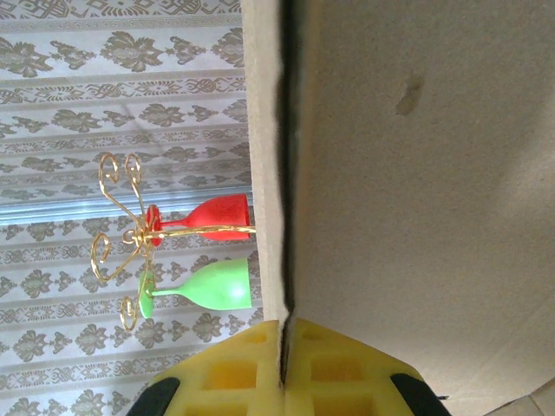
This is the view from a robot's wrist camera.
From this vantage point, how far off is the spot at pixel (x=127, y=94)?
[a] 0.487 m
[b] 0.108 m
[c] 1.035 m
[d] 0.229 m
a

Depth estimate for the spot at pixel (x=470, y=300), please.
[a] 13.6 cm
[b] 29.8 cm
a

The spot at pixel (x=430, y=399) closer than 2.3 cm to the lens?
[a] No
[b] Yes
a

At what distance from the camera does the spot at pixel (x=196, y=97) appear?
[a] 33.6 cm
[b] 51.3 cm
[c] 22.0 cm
b

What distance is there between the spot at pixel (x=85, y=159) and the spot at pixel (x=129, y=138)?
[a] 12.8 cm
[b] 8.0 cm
a

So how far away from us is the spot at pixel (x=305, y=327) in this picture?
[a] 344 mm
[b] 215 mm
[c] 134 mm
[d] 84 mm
d

